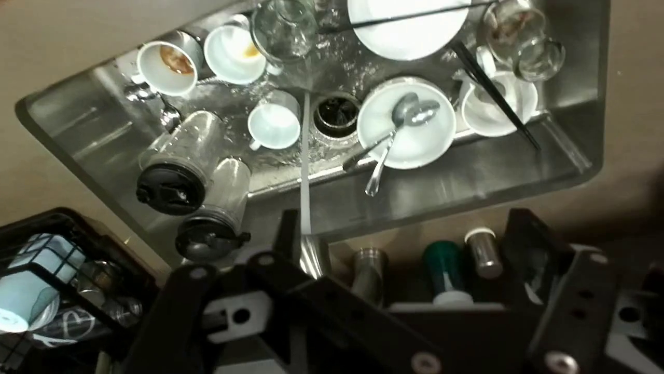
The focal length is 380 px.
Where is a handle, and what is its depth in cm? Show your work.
Location: (374, 181)
Opposite edges: (369, 195), (394, 136)
Span in pixels = √((394 − 369)² + (195 − 136)²) = 64 px
Real span ≈ 11.5 cm
Depth = focal length × real span ÷ span in pixels = 380 × 11.5 ÷ 64 = 68.3 cm
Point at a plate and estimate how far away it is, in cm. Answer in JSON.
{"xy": [423, 142], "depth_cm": 67.1}
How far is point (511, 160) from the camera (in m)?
0.625
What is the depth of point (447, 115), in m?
0.628
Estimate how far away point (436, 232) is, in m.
0.618
